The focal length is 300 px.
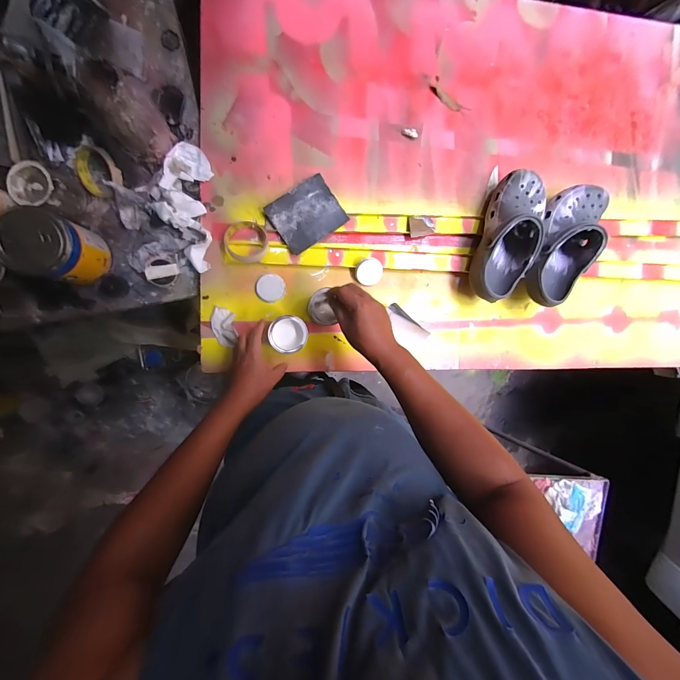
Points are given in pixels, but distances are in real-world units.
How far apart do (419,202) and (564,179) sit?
13.55 inches

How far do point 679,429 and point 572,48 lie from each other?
1282mm

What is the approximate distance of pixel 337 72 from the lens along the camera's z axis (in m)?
0.635

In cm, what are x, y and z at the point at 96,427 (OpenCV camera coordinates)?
(-97.9, 35.2, 122.6)

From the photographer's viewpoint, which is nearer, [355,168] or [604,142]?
[355,168]

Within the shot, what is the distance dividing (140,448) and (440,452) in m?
1.270

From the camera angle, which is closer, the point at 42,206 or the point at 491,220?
the point at 42,206

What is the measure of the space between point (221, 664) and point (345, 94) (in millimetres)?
845

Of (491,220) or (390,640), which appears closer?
(390,640)

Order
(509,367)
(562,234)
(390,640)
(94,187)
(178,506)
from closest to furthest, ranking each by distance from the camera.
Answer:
(390,640), (178,506), (94,187), (562,234), (509,367)

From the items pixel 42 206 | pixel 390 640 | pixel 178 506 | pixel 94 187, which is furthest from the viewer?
pixel 94 187

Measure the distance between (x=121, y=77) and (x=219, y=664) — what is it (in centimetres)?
66.4

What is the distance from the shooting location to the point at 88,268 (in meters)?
0.540

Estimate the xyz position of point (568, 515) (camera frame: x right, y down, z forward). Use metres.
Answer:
(0.669, 0.513, 0.891)

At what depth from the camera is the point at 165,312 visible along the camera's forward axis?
39.34 inches

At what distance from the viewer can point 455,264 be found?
685 mm

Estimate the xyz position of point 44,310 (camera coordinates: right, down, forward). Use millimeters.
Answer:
(-554, -55, 571)

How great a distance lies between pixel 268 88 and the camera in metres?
0.613

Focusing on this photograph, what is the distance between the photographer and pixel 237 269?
2.018 ft

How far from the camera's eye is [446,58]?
66.9 centimetres

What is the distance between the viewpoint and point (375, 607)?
205 millimetres

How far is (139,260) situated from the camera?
588 mm

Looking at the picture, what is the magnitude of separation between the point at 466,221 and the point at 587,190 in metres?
0.256
